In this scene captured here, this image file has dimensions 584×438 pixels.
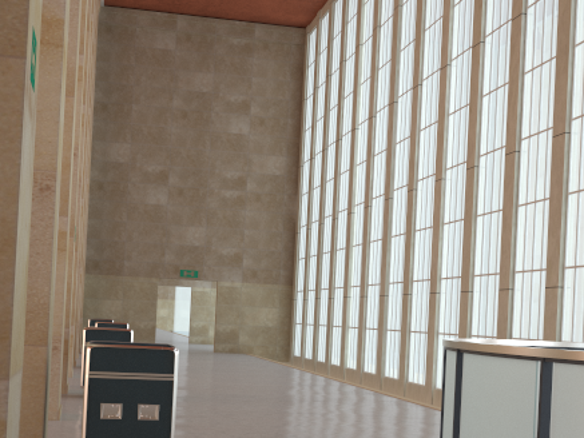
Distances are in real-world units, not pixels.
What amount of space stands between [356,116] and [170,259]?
649 inches

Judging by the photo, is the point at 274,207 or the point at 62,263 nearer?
the point at 62,263

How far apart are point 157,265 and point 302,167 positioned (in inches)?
356

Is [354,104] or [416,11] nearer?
[416,11]

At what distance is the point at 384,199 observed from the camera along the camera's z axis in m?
44.1

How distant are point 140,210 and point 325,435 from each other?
4307 cm

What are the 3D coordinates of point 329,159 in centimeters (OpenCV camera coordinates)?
(177, -275, 5547)

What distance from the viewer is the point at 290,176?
63087 mm

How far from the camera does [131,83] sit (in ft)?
204

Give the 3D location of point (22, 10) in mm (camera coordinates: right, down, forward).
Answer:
(-1714, -1329, 7928)

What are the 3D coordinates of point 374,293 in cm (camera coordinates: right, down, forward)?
(312, 279, 4443)

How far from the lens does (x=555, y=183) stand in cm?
2683

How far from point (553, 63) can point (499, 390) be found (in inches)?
697

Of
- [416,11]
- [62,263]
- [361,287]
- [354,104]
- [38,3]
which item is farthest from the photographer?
[354,104]

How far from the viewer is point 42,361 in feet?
46.6

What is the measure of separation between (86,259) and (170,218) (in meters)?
4.70

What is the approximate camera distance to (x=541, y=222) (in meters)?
27.9

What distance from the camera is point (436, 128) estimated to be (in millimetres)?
37674

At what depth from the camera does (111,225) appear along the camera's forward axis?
61426 mm

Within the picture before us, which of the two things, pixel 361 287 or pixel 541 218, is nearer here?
pixel 541 218

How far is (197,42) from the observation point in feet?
206

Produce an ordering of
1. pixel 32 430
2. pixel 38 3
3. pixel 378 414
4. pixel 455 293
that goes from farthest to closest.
pixel 455 293 > pixel 378 414 > pixel 32 430 > pixel 38 3

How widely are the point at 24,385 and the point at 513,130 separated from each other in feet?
60.8
